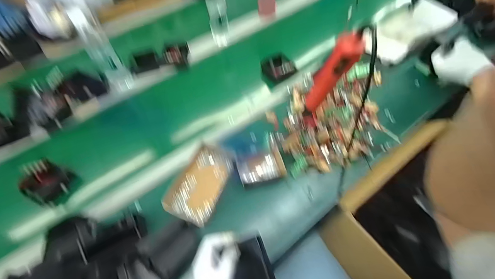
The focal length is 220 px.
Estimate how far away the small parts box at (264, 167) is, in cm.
55.4
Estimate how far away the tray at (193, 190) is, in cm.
52.6
